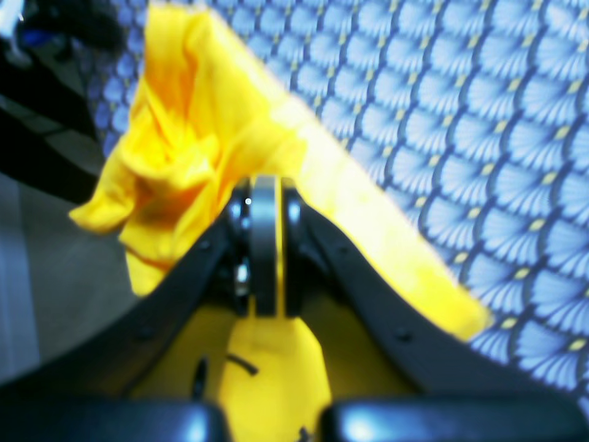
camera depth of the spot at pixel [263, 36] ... 26.1 centimeters
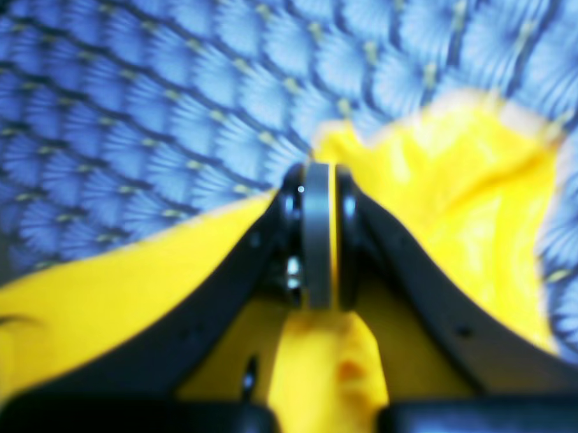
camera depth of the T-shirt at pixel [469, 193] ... 13.1 centimeters
